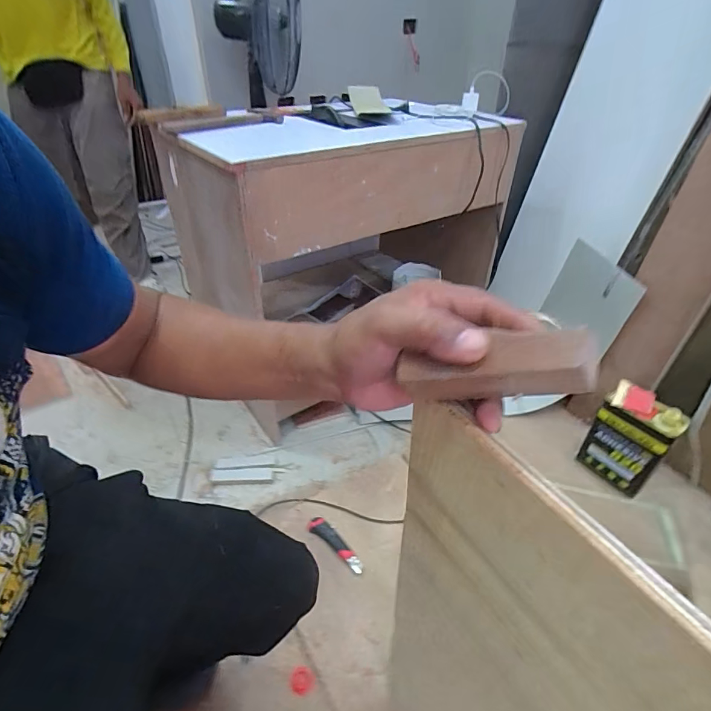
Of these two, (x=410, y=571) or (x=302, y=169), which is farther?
(x=302, y=169)

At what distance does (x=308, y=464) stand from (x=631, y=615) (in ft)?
3.582

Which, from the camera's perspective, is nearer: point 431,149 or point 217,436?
point 431,149

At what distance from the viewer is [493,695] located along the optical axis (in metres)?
0.380

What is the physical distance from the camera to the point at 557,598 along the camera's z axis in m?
0.257

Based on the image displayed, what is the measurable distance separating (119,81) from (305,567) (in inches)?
72.63

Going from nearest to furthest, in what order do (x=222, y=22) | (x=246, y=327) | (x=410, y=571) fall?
(x=246, y=327), (x=410, y=571), (x=222, y=22)

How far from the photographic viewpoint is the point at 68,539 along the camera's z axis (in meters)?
0.486

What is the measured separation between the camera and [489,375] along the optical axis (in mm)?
234

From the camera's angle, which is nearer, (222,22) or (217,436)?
(217,436)

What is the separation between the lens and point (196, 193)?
1.019 m

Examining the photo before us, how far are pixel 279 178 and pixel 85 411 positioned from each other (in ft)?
3.350

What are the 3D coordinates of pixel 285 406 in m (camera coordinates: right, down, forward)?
(-0.216, 0.158, 1.318)

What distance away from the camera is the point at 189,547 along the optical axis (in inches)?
21.12

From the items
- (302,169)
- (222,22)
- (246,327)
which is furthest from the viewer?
(222,22)

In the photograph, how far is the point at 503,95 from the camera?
4.300 ft

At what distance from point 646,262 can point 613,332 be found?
7.65 inches

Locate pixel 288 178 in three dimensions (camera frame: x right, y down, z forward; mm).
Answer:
(-139, -365, 879)

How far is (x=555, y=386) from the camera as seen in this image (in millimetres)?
238

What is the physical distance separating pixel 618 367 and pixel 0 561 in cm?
133.2

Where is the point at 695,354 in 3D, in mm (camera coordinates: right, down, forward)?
(873, -2, 1091)

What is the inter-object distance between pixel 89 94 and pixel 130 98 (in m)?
0.166

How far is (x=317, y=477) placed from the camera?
3.971 ft
